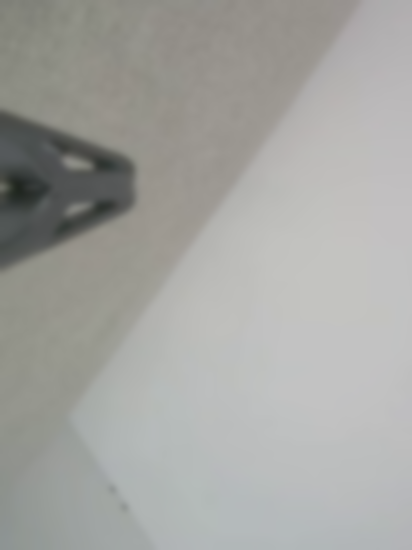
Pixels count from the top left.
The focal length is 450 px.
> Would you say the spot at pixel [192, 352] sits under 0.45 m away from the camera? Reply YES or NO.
NO
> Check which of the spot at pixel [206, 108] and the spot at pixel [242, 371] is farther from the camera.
the spot at pixel [242, 371]
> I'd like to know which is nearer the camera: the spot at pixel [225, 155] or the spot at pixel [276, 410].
The spot at pixel [225, 155] is in front.
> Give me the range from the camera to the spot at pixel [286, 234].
That's 0.659 m.
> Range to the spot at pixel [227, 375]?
It's about 0.749 m away.
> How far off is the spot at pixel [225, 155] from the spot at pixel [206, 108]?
Around 0.083 m, point to point.
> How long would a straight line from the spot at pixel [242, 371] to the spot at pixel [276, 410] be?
0.073 m or so.
